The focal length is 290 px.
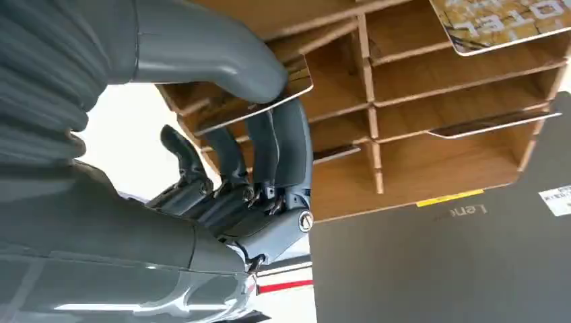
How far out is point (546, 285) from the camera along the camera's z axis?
10.32 inches

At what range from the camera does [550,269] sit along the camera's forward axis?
0.268 m

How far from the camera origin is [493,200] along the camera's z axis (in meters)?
0.322

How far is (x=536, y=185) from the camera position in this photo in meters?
0.313

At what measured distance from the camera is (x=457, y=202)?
0.336 meters

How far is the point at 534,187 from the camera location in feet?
1.027

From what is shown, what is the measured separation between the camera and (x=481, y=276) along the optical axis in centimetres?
28.5

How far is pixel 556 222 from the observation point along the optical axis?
0.943ft

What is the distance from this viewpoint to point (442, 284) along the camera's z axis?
11.59 inches
